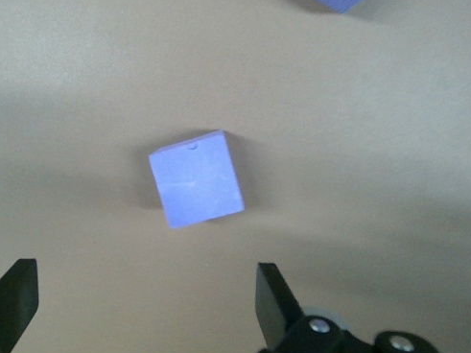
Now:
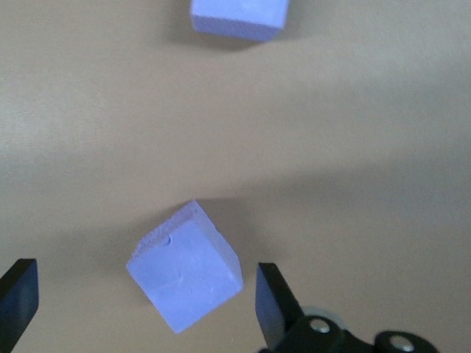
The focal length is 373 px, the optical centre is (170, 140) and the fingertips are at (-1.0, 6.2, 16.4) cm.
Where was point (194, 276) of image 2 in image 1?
[205, 184]
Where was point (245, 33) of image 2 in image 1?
out of view
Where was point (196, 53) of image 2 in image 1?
[274, 0]
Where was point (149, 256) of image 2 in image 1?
[172, 154]
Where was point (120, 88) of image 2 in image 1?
[194, 8]
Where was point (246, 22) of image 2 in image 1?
out of view
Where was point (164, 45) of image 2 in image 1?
out of view
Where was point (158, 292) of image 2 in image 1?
[169, 187]
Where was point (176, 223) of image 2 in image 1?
[203, 137]
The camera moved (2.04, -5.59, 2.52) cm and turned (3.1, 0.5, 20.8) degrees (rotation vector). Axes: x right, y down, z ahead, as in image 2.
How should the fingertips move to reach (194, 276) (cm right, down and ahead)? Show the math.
Match in image 1: (205, 184)
Lens distortion: small
Without the rotation = (205, 184) rotated by (-3.1, -0.5, -20.8) degrees = (219, 189)
Disparity in y = 189 - 276 = -87 px
Pixels from centre = 189 - 140 = 49 px
Depth = (focal length * move down - pixels from centre * move ahead) / disparity = (373 * (-5.59) - 49 * 2.52) / (-87) = (-2085.07 - 123.48) / (-87) = -2208.55 / (-87) = 25.4 cm
Right of the camera = (x - centre x) * depth / focal length = (194 - 170) * 25.4 / 373 = 1.6 cm
Down from the camera = (y - centre y) * depth / focal length = (276 - 140) * 25.4 / 373 = 9.3 cm
Offset = (right, down, depth) - fingertips = (1.6, 9.3, 25.4) - (-1.0, 6.2, 16.4) = (2.6, 3.1, 9.0) cm
Is that point where the fingertips would close? no
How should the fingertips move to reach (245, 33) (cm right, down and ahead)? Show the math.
Match in image 1: out of view, so can't triangulate
Depth by eye: about 26.9 cm
Right of the camera = (x - centre x) * depth / focal length = (245 - 170) * 26.9 / 373 = 5.4 cm
Down from the camera = (y - centre y) * depth / focal length = (33 - 140) * 26.9 / 373 = -7.7 cm
Offset = (right, down, depth) - fingertips = (5.4, -7.7, 26.9) - (-1.0, 6.2, 16.4) = (6.4, -13.9, 10.5) cm
Is that point where the fingertips would close? no
